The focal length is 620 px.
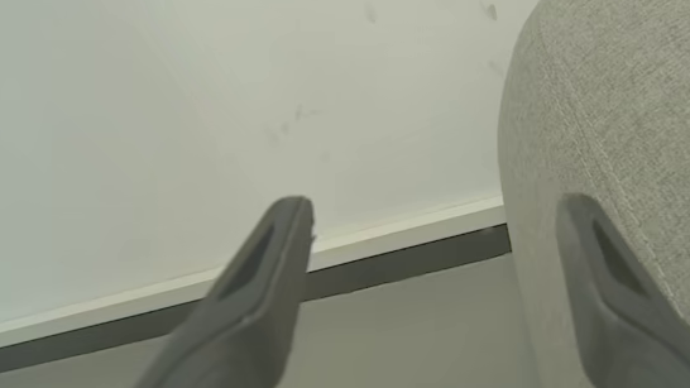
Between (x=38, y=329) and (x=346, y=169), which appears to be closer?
(x=346, y=169)

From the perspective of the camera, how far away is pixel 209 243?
62.5 centimetres

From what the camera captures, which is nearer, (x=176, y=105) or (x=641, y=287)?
(x=641, y=287)

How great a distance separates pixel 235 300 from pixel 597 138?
0.492 ft

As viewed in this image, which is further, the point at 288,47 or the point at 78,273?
the point at 78,273

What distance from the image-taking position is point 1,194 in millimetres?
618

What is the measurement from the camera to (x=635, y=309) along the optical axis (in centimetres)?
7.8

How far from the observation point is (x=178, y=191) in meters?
0.591

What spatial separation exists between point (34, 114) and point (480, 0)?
1.244 ft

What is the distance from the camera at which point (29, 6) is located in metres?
0.503

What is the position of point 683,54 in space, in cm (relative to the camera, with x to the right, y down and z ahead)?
(10.9, -4.6, 18.4)

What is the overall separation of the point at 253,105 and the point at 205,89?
0.039m

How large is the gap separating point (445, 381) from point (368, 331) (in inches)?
4.12

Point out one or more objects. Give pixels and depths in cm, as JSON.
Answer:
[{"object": "dark baseboard", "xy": [29, 353], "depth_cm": 74.5}]

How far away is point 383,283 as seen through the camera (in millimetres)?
640

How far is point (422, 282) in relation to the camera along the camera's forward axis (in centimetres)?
61.8

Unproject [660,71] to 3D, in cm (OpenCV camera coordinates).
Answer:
(10.2, -4.0, 18.7)

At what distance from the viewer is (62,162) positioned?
587 mm
